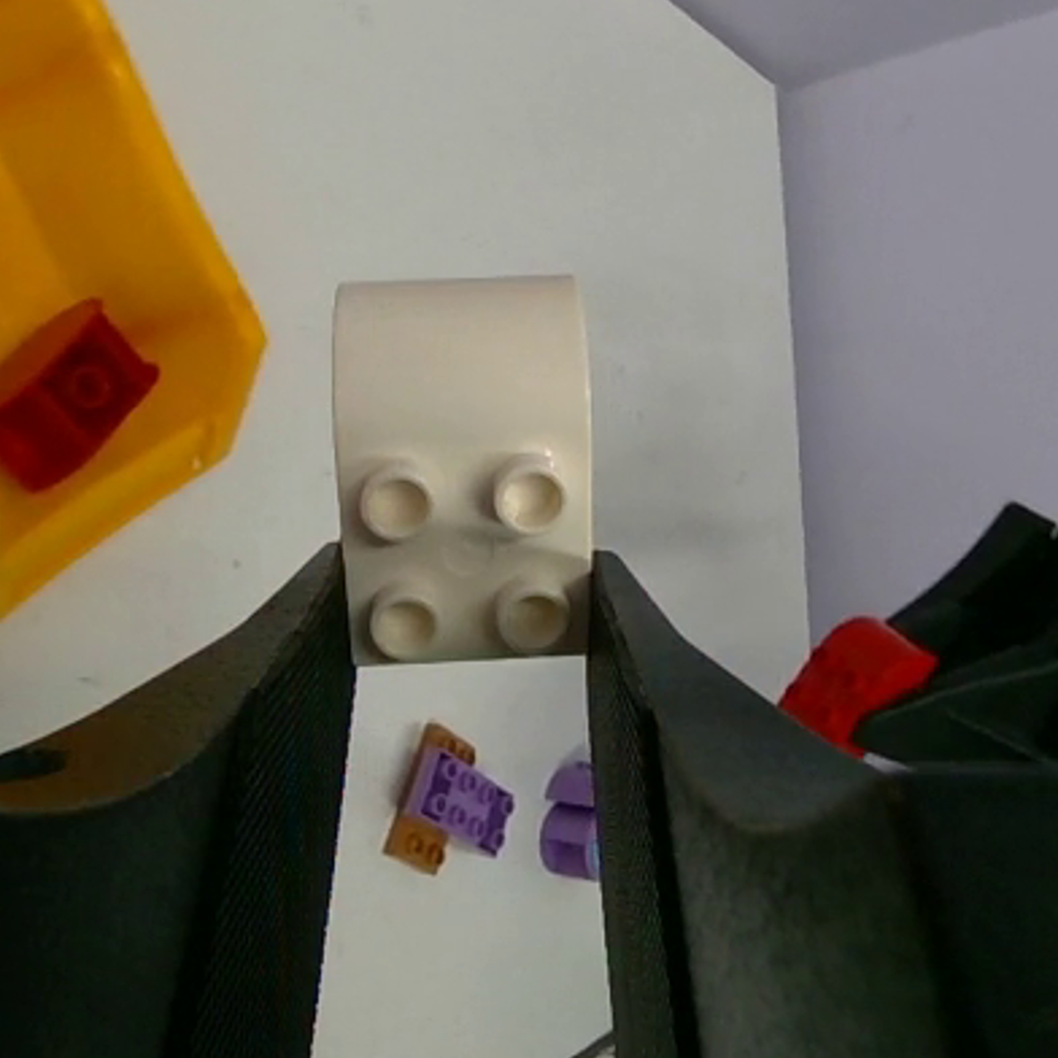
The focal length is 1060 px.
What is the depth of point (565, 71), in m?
0.670
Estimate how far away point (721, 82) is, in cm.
85.8
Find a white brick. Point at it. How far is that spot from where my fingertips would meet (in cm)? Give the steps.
Where the fingertips would meet: at (472, 561), depth: about 14.9 cm
White brick: at (460, 430), depth: about 12.9 cm
Forward = object depth - fingertip depth = 12.9 - 14.9 = -2.0 cm
Right of the fingertips: about -0.1 cm
Down from the fingertips: about -1.8 cm
Total distance = sqrt(forward^2 + right^2 + down^2) = sqrt((-2.0)^2 + (-0.1)^2 + (-1.8)^2) = 2.7 cm
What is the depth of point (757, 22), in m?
0.849
